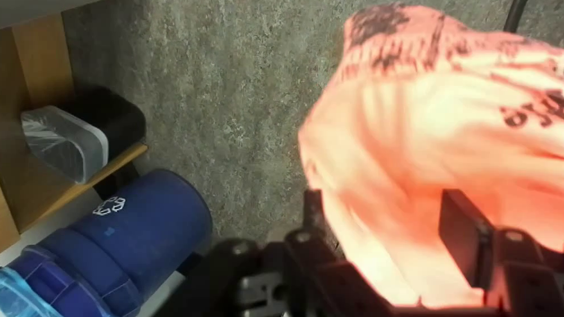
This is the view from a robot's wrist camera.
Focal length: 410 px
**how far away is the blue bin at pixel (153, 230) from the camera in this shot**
About 1.880 m.

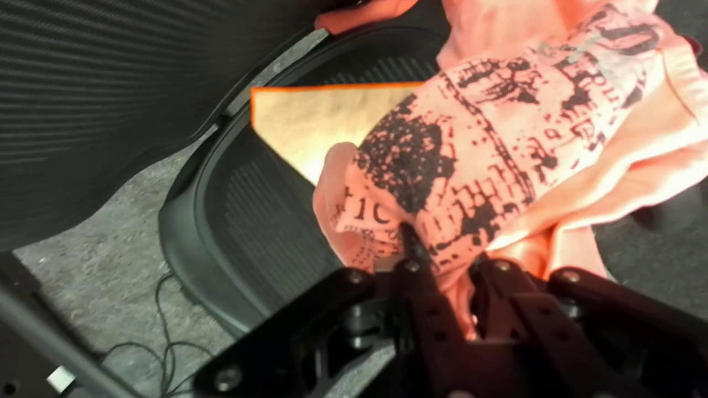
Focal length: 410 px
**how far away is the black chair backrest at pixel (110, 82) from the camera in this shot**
About 0.299 m.

